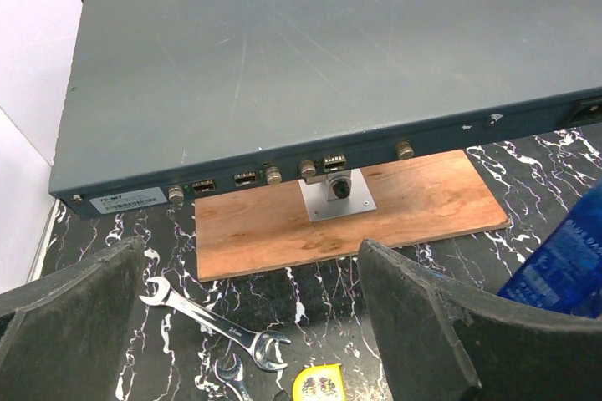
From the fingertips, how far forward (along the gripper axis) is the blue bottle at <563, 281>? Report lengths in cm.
About 7.2 centimetres.
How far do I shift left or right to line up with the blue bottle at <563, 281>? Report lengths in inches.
Right: 11.2 inches.
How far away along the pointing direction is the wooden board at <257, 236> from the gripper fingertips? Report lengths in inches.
About 8.7 inches.
